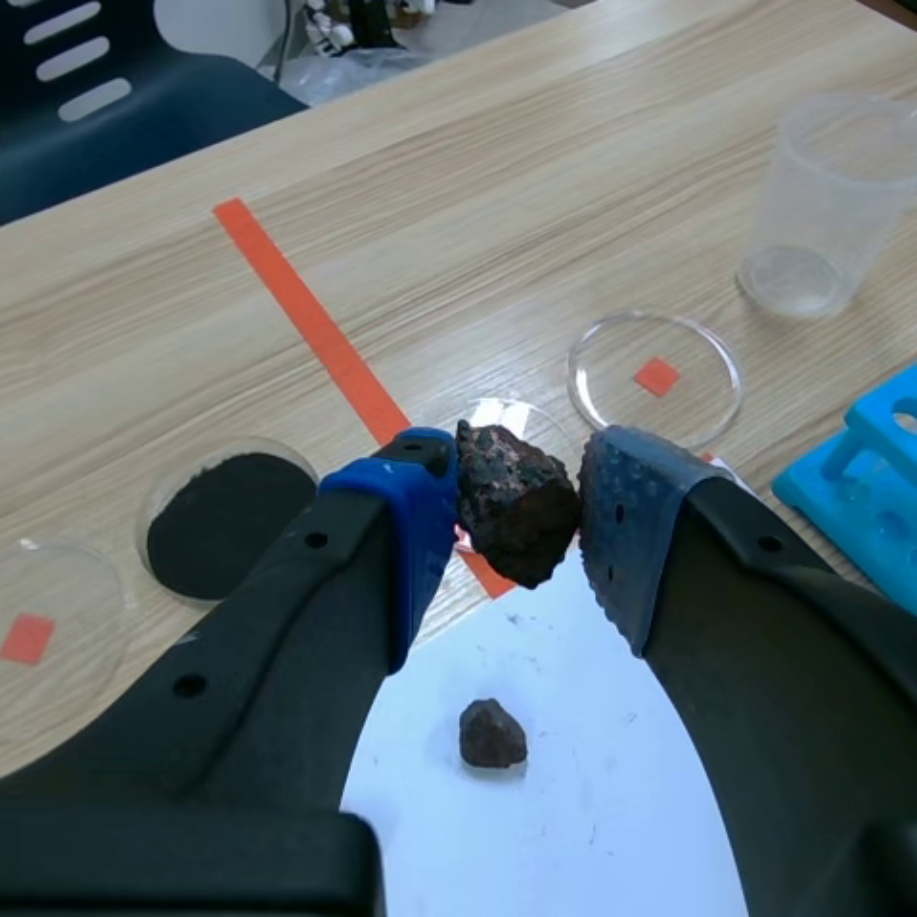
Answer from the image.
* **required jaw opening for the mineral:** 2.4 cm.
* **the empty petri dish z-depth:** 33.4 cm.
